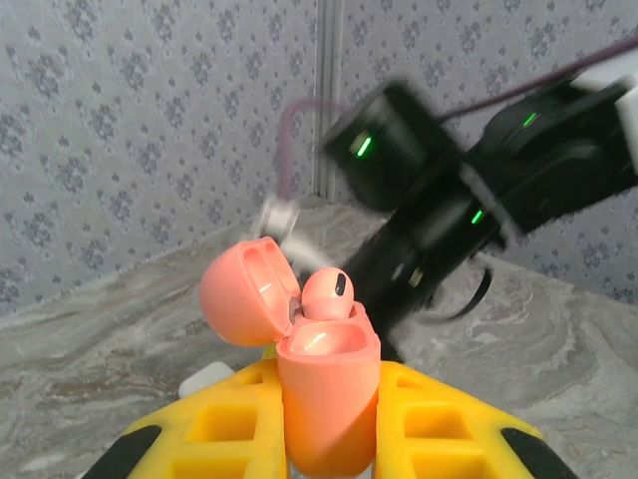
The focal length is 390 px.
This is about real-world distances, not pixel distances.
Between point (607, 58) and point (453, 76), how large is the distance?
1.928 feet

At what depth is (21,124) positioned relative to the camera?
1.571ft

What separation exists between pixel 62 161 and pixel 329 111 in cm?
56.5

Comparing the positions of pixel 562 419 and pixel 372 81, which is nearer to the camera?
pixel 562 419

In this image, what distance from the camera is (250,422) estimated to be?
0.069 m

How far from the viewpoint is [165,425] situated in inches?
2.56

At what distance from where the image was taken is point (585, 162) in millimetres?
193

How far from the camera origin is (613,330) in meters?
0.543

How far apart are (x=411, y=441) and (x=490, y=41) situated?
77.1 cm

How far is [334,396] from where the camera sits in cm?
7.0

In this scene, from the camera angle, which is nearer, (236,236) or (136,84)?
(136,84)

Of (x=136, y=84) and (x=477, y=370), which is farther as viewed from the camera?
(x=136, y=84)

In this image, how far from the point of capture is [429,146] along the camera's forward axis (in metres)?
0.221

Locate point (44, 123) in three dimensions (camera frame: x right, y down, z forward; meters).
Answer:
(-0.350, -0.149, 0.497)

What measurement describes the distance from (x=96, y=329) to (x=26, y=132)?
264 mm

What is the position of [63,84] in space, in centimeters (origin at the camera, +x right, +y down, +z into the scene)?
(-32.7, -20.0, 49.9)

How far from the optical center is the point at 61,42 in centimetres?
48.2

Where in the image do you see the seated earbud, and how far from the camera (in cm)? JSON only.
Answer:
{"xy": [328, 294], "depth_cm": 8.8}

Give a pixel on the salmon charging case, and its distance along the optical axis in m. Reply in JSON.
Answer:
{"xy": [328, 369], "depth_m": 0.068}
